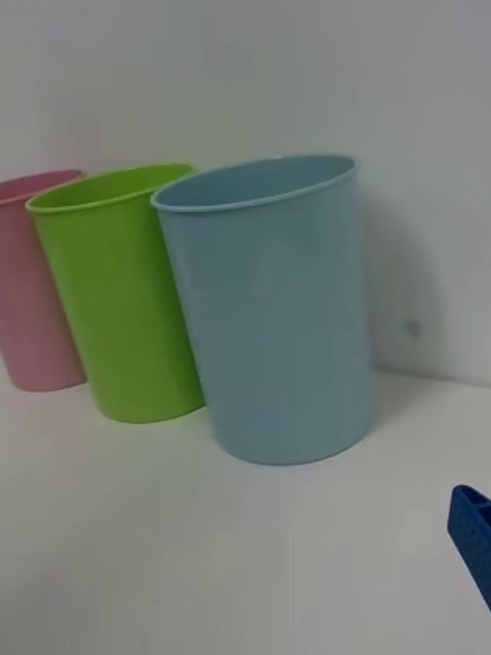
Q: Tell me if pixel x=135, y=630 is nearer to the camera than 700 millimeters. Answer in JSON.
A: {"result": true}
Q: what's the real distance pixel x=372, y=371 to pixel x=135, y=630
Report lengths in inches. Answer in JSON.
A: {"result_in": 13.7}
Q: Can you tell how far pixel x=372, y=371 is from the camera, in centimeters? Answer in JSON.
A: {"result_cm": 63.0}
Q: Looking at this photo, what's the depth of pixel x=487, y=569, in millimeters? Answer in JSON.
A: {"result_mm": 129}
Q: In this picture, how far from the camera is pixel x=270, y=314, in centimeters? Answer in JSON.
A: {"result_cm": 45.1}
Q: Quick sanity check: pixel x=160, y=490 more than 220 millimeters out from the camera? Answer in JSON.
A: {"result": true}
